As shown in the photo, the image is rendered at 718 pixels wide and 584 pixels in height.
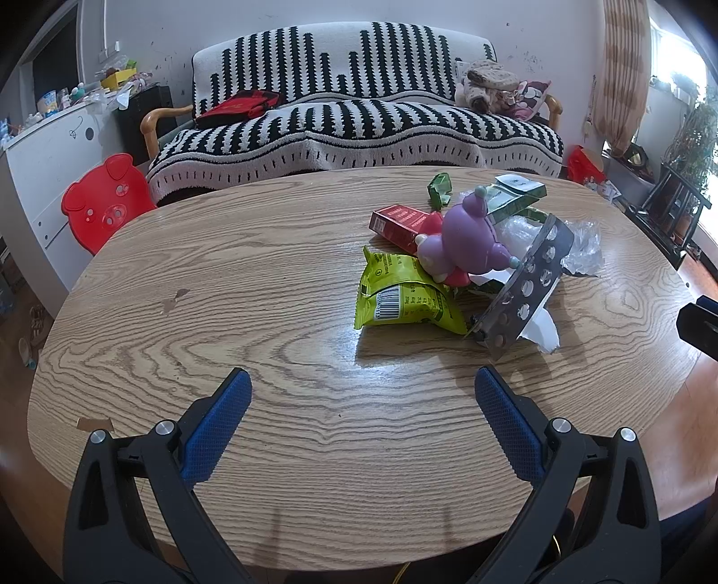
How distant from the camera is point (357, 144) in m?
0.77

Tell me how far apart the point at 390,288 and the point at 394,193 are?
0.25 metres

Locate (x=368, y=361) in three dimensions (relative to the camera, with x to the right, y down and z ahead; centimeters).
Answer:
(0.7, 5.5, 21.1)

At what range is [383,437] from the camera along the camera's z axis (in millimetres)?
168

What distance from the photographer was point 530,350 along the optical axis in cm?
20.8

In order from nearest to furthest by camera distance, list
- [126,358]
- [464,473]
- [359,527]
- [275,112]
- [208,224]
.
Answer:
[359,527], [464,473], [126,358], [208,224], [275,112]

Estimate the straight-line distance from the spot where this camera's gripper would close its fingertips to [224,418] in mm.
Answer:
68

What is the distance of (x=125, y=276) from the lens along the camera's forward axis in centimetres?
29.6

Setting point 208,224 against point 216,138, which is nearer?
point 208,224

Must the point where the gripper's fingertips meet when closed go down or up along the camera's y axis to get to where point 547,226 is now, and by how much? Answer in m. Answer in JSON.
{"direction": "up", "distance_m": 0.078}

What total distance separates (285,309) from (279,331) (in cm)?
2.6

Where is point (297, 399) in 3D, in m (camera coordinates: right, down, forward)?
(-0.046, 0.080, 0.189)

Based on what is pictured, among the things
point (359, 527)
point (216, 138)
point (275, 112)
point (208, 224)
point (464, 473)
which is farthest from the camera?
point (275, 112)

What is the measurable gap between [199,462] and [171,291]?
0.28 metres

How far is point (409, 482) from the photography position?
145mm

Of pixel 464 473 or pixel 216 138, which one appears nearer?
pixel 464 473

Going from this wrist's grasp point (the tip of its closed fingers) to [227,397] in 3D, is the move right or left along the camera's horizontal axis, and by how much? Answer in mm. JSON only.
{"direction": "left", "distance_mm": 48}

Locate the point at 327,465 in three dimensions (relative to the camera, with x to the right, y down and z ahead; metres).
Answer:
(-0.021, 0.115, 0.156)

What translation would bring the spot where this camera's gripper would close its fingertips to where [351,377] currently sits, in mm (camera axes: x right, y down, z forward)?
(-5, 31, 71)

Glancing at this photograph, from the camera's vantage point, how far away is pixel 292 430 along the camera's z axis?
0.17 m

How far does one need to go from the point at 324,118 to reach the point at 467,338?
2.711ft

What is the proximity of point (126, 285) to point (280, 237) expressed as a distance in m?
0.24

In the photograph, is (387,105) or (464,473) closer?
(464,473)

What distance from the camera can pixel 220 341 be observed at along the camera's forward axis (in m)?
0.23

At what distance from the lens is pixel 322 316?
0.800 feet

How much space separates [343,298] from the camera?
258mm

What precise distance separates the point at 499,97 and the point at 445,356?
3.883 ft
